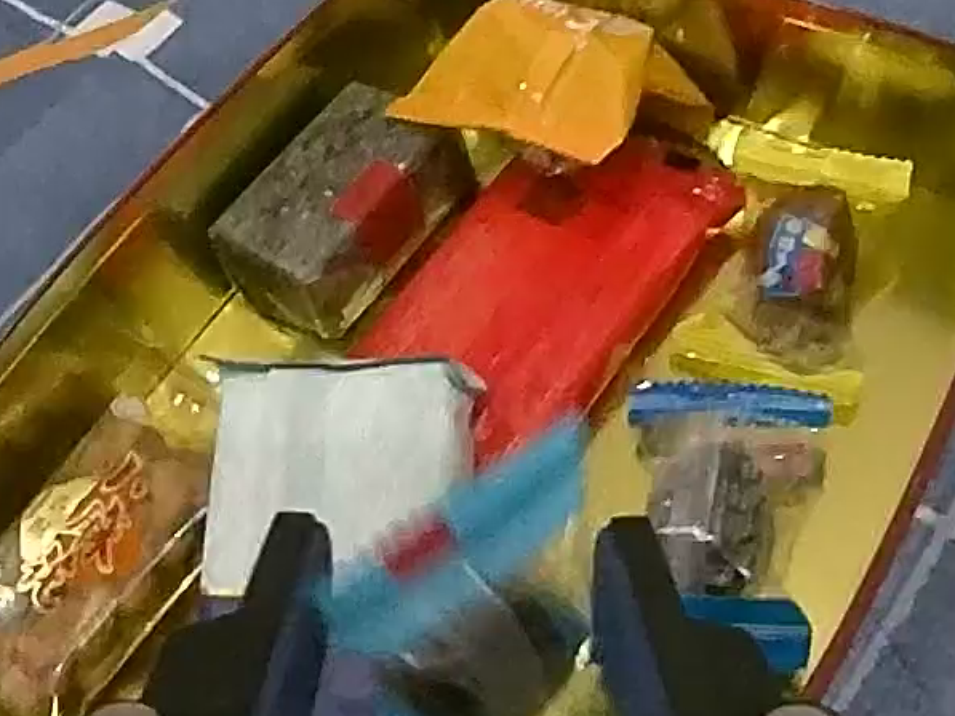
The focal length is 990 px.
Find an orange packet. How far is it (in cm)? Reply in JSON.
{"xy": [557, 72], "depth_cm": 22.0}
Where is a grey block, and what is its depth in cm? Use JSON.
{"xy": [333, 200], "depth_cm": 23.3}
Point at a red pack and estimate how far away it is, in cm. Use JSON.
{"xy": [557, 280], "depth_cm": 21.9}
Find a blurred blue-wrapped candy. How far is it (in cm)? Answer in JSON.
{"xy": [461, 552], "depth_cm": 12.0}
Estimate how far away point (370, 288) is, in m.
0.236
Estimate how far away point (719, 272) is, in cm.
22.3
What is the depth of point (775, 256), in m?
0.194
